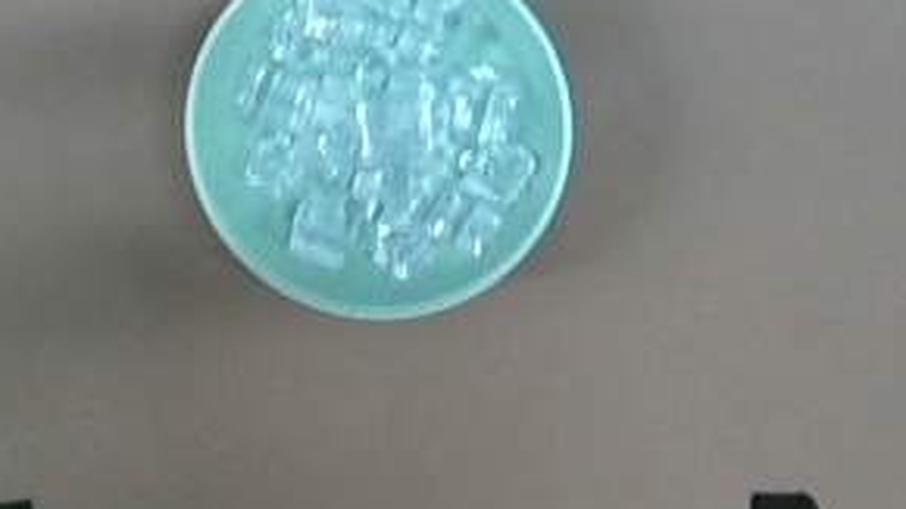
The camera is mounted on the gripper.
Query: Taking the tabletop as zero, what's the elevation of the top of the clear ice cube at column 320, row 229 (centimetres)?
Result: 3.3 centimetres.
